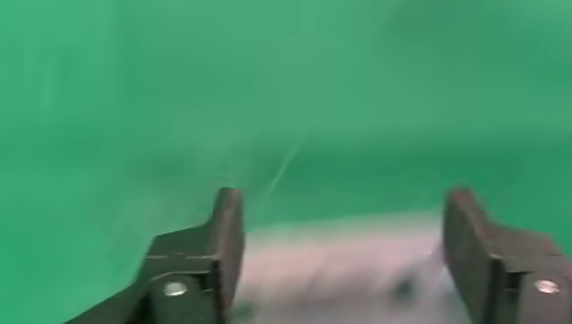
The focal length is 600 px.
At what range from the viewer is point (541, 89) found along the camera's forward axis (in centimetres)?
26.0

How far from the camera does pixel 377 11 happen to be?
26.4cm

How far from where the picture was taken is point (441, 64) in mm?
260

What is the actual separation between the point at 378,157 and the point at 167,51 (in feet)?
0.329

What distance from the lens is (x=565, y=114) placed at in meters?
0.258

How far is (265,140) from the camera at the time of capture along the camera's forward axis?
251mm

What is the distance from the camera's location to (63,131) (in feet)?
0.821

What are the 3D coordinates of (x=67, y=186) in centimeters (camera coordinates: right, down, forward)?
(-8.9, 1.0, 24.6)

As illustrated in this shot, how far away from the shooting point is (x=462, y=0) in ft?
0.874

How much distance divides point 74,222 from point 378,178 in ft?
0.411

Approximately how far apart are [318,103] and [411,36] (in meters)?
0.052

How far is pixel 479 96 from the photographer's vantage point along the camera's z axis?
25.8 centimetres

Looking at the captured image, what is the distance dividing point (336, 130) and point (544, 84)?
96 millimetres

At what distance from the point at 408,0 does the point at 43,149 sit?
6.63 inches

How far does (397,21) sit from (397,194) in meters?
0.077

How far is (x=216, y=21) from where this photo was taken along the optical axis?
261mm

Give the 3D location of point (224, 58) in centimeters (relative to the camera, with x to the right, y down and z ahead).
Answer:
(-2.6, -4.4, 25.8)

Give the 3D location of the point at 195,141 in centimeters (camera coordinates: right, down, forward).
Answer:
(-3.7, -0.8, 25.0)
